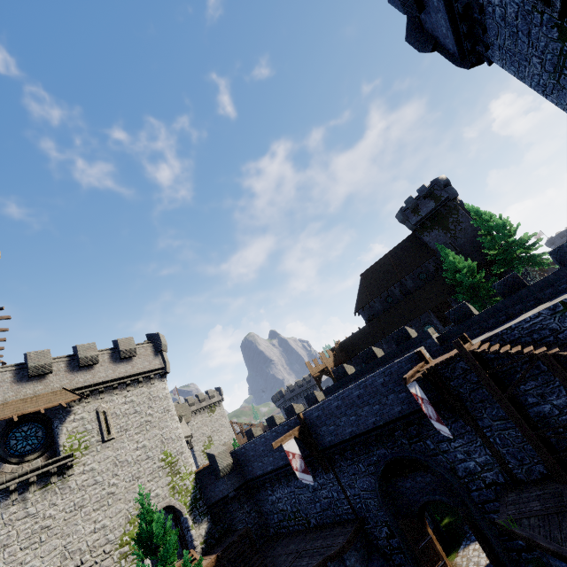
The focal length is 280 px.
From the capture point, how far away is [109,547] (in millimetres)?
17906

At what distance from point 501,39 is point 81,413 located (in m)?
31.0

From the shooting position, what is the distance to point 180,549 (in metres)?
21.5

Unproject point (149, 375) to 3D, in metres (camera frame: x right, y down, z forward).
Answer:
(-12.10, 8.27, 25.56)

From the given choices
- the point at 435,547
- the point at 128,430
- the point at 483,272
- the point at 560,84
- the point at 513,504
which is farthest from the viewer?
the point at 483,272

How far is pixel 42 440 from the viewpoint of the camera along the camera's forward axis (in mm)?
19562

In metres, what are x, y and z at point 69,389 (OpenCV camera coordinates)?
(-15.88, 7.86, 21.05)

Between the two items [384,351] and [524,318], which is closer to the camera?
[524,318]

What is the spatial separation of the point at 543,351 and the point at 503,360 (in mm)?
2434

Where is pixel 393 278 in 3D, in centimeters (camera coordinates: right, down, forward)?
(1709, -76, 4394)

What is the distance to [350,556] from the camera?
1638cm

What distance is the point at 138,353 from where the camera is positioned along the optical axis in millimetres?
26062

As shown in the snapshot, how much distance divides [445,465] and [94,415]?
78.1 ft

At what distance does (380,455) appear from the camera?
56.4 ft

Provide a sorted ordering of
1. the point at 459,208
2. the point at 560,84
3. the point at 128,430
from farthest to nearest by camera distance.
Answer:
1. the point at 459,208
2. the point at 128,430
3. the point at 560,84

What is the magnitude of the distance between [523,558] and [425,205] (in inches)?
1469

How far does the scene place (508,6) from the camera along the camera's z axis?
8211mm

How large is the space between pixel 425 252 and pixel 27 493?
4676cm

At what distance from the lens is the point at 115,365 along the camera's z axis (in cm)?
2420

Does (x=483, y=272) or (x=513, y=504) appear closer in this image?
(x=513, y=504)

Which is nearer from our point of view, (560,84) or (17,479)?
(560,84)

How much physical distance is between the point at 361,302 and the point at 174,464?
34.7m

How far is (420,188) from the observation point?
1587 inches
